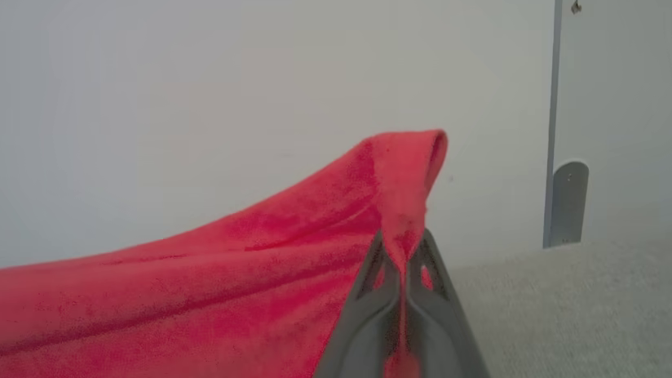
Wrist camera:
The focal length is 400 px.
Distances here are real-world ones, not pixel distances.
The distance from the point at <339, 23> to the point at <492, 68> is 6.0 inches.
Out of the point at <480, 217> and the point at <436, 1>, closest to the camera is the point at <436, 1>.
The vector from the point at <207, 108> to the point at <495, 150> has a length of 11.2 inches.
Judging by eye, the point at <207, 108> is 15.2 inches from the camera.
